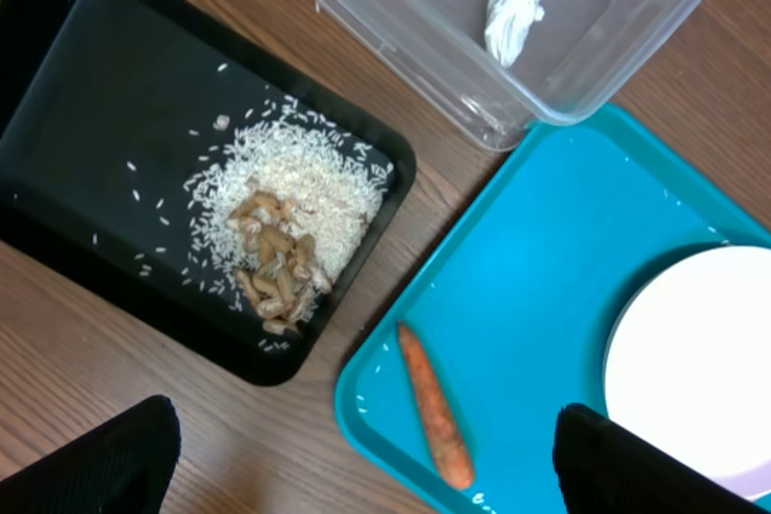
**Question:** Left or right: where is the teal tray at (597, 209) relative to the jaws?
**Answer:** right

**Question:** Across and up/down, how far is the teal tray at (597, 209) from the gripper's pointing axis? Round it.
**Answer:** right 17 centimetres and down 4 centimetres

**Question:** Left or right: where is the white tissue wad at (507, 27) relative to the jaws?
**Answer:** right

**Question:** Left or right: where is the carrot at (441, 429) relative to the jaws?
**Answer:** right

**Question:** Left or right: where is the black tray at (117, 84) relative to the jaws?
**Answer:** left

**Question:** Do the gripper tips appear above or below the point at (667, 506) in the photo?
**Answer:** above

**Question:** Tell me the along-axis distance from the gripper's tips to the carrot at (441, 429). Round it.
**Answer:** about 17 centimetres

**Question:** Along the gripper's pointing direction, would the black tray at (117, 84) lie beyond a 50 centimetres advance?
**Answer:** no

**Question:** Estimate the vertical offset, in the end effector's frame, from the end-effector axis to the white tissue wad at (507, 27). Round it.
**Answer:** up 7 centimetres

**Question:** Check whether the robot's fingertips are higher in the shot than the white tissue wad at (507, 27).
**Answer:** no

